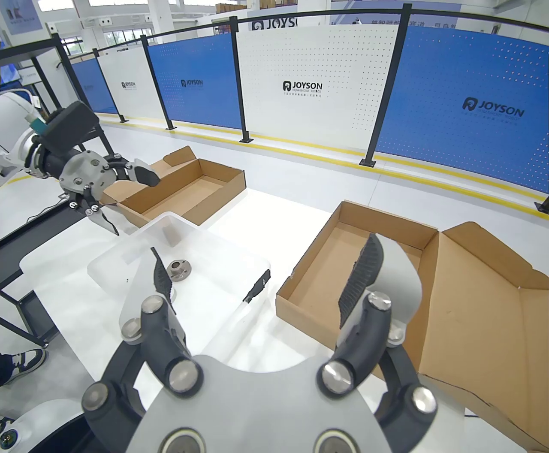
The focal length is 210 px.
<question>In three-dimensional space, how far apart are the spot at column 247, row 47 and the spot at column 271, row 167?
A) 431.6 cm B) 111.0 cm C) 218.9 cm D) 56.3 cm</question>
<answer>B</answer>
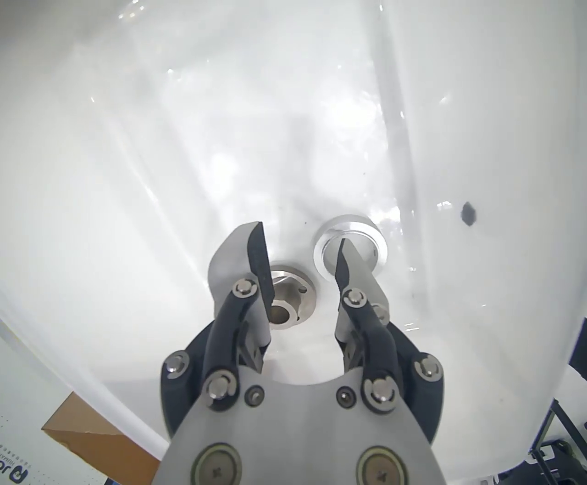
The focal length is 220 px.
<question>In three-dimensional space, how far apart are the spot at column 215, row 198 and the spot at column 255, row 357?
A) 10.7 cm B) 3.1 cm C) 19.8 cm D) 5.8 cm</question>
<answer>A</answer>
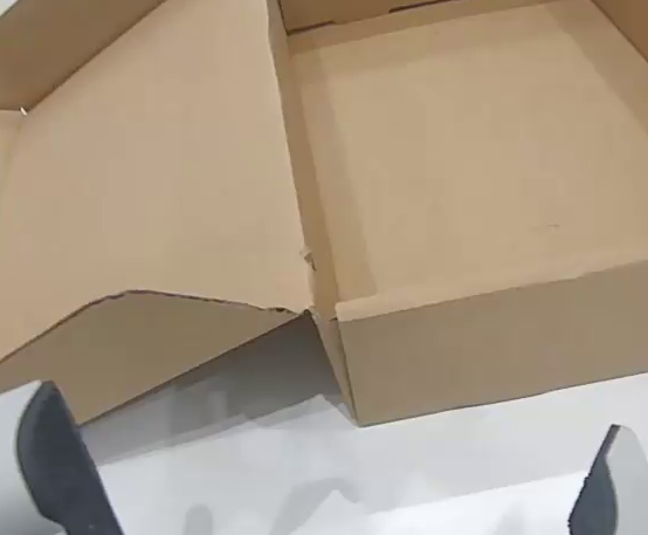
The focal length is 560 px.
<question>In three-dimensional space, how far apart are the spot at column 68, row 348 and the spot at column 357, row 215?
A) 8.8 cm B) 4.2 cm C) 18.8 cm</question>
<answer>C</answer>
